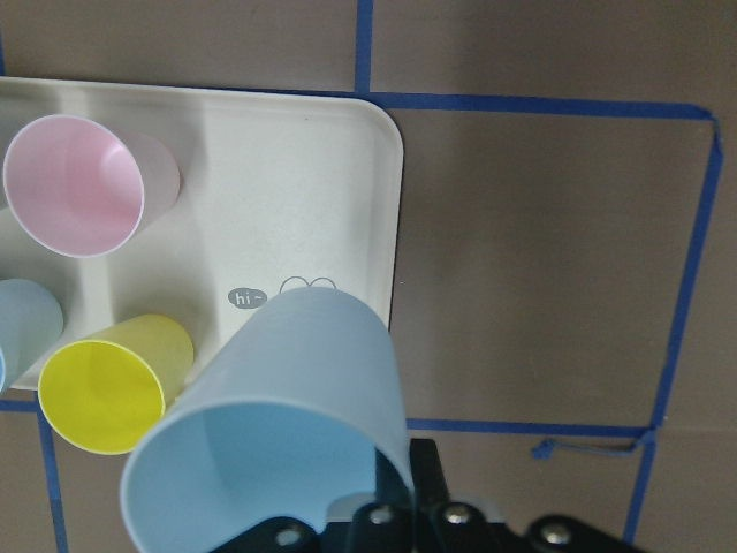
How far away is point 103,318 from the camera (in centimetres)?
39.1

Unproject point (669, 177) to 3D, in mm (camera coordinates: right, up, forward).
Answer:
(203, 69, 363)

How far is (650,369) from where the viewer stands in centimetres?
40.1

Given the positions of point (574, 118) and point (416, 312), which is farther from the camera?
point (416, 312)

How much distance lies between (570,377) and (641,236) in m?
0.115

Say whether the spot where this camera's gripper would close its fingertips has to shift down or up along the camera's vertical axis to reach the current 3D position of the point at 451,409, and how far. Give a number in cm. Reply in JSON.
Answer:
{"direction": "down", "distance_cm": 4.3}

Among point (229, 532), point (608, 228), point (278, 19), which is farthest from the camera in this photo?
point (608, 228)

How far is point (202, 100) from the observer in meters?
0.349

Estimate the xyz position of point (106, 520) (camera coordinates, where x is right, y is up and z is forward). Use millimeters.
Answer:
(-219, -199, 440)

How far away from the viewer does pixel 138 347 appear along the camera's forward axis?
1.045 ft

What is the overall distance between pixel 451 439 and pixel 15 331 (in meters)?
0.312

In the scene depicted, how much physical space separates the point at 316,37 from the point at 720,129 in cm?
27.3

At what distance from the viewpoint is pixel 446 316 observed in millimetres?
391

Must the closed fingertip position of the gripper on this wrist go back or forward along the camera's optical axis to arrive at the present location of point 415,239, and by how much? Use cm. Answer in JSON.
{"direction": "forward", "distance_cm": 21.6}

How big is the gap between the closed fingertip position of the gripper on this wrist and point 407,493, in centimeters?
3.5

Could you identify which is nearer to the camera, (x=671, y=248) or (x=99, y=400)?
(x=99, y=400)

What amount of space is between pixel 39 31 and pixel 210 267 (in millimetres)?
184

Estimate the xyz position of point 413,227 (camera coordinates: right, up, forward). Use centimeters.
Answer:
(3.0, 3.6, 37.4)

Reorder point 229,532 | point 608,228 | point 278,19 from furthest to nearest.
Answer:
1. point 608,228
2. point 278,19
3. point 229,532

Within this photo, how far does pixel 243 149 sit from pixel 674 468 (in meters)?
0.409

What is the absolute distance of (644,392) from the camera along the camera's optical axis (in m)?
0.406

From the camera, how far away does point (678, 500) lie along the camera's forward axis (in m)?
0.433

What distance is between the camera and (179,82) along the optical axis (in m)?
0.348

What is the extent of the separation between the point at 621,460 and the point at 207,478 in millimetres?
361

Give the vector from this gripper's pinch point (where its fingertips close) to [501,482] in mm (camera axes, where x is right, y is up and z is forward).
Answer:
(92, -106, 268)

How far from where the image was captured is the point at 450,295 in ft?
1.269

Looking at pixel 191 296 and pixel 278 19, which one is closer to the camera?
pixel 278 19
